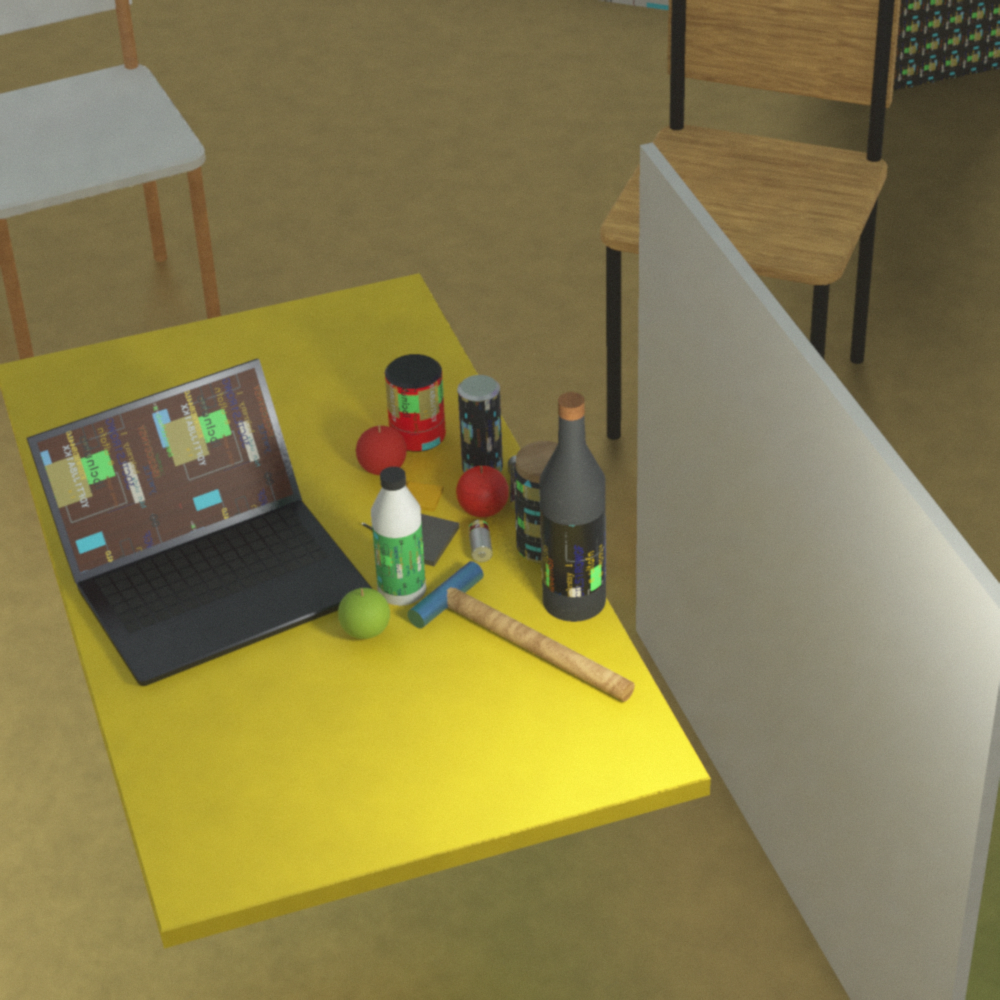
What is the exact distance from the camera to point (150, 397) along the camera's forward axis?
276.9 cm

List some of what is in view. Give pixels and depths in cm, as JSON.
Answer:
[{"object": "can", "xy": [416, 400], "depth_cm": 289.1}]

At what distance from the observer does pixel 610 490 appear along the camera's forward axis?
418.2 cm

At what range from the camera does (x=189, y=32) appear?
5620 mm

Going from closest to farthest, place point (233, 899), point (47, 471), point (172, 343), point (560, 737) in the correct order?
point (233, 899) → point (560, 737) → point (47, 471) → point (172, 343)

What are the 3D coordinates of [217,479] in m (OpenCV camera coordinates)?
(-0.352, -0.026, 2.814)

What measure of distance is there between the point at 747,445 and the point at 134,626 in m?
0.929

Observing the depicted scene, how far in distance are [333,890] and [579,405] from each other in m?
0.595

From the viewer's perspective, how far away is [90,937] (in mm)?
3403

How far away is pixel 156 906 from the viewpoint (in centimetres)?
236.9

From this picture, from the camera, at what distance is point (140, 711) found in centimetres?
259.4

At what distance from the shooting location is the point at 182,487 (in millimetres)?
2796

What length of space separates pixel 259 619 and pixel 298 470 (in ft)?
0.979

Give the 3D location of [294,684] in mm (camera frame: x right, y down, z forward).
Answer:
(-238, 214, 2620)

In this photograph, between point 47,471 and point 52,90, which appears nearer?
point 47,471

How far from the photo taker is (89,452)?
274.3 centimetres

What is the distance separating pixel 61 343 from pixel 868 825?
222.6 centimetres

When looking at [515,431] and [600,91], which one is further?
[600,91]
